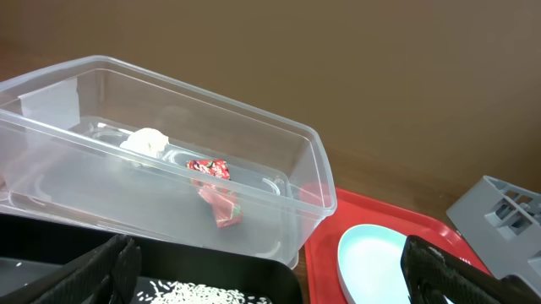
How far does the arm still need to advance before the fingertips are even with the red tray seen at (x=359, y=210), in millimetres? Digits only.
289
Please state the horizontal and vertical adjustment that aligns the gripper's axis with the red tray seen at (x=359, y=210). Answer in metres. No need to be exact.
right by 0.14; down by 0.21
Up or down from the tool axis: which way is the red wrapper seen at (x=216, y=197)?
down
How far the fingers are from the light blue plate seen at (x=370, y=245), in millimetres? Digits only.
327
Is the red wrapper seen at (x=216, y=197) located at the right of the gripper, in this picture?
Nope
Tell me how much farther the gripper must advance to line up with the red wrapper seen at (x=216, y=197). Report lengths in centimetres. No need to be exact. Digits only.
13
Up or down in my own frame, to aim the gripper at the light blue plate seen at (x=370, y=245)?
down
